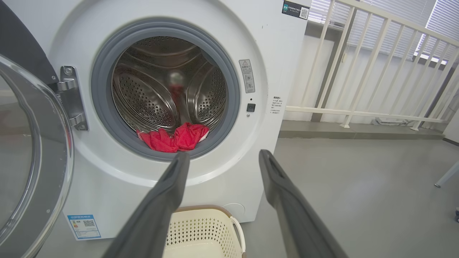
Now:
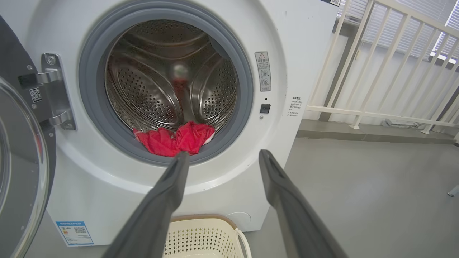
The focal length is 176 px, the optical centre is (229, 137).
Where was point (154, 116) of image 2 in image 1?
[153, 121]
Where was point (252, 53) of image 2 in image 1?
[237, 61]
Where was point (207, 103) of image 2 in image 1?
[202, 107]
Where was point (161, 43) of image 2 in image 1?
[159, 54]
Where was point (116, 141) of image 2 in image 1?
[122, 139]
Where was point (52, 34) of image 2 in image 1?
[69, 50]
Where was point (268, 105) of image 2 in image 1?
[253, 104]
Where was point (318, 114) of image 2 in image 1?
[310, 115]
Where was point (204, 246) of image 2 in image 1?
[203, 236]
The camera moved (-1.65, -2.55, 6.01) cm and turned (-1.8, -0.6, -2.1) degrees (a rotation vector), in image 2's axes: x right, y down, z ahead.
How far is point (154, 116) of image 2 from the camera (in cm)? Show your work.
Same point in image 1: (153, 121)
Lens distortion: small
Corrected for the turn = (153, 121) rotated by (1.8, 0.6, 2.1) degrees = (156, 113)
Parallax in y = 113 - 116 = -3 px, too small to triangulate
Depth by eye ≈ 72.4 cm
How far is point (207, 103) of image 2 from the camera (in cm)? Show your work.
Same point in image 1: (202, 107)
Lens distortion: small
Corrected for the turn = (202, 107) rotated by (1.8, 0.6, 2.1) degrees = (205, 100)
Parallax in y = 100 - 103 = -3 px, too small to triangulate
Depth by eye ≈ 72.3 cm
